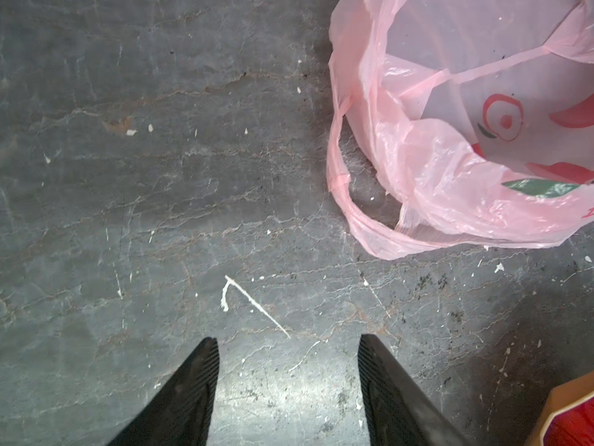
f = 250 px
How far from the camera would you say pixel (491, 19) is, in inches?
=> ~10.2 in
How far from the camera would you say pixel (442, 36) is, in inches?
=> ~9.7 in
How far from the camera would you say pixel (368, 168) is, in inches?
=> ~8.9 in
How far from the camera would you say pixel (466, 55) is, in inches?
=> ~9.9 in
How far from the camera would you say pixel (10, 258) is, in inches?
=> ~6.6 in
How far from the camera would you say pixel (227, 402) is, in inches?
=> ~7.6 in
